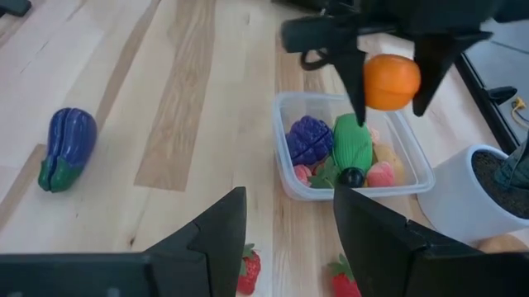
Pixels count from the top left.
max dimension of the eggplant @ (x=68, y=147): 7.0 cm
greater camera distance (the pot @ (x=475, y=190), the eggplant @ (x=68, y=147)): the pot
